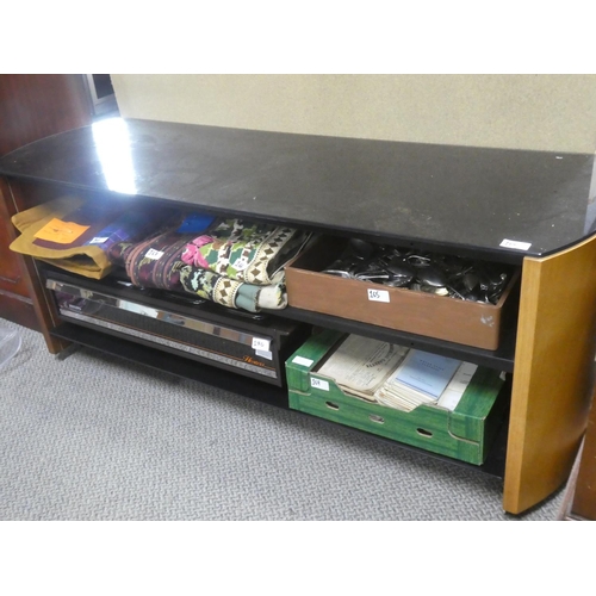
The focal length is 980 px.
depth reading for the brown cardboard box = 189 centimeters
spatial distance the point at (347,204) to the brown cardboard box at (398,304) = 23 centimeters
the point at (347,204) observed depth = 195 centimeters
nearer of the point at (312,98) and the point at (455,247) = the point at (455,247)
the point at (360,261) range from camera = 206 centimeters
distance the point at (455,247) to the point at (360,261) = 34 centimeters
